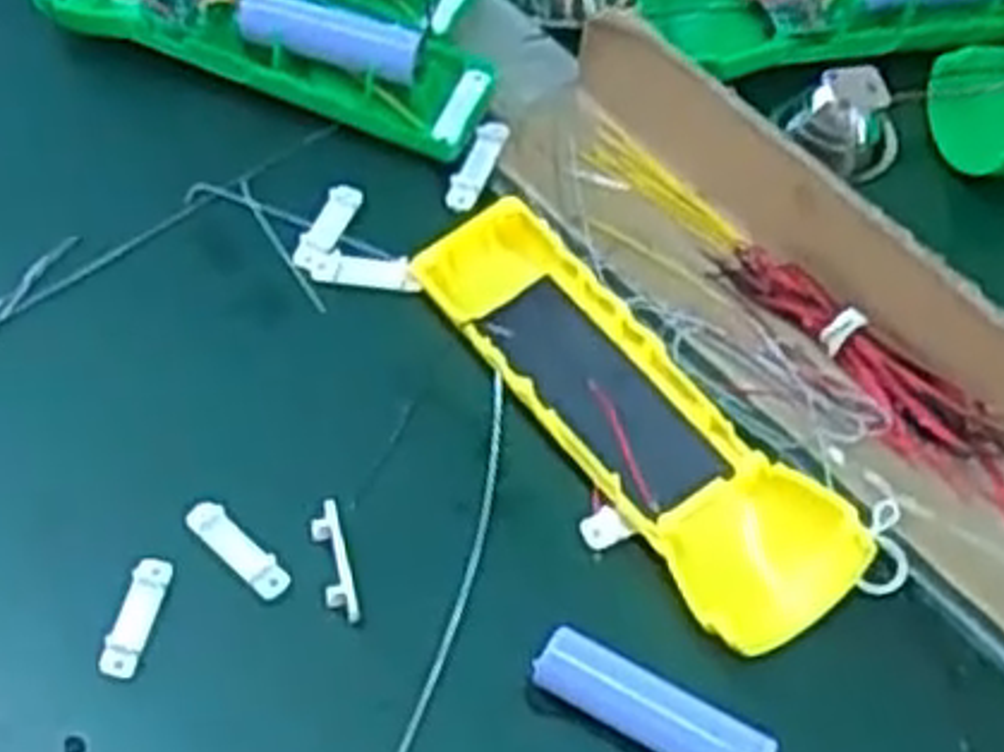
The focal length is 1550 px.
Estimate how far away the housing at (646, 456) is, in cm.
46.6
